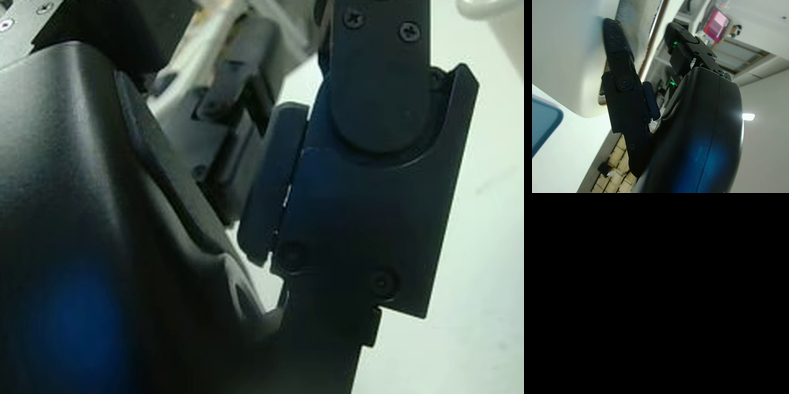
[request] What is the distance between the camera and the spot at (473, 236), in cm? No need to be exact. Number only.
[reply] 24
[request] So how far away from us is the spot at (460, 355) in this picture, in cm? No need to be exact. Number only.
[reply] 20
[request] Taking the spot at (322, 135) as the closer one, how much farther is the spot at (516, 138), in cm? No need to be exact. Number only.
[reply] 18
